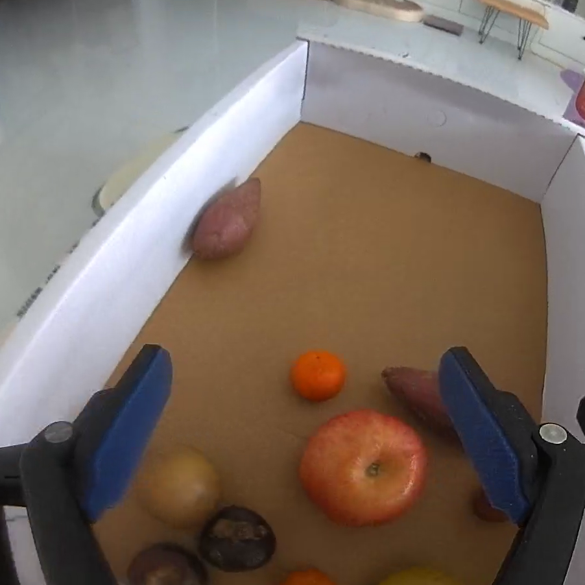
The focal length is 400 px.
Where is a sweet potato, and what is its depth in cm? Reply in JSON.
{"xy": [226, 222], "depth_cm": 28.3}
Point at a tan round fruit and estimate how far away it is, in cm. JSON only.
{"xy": [179, 485], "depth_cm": 16.6}
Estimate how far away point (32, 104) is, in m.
1.396
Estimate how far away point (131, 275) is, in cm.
22.4
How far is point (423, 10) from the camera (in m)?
2.199
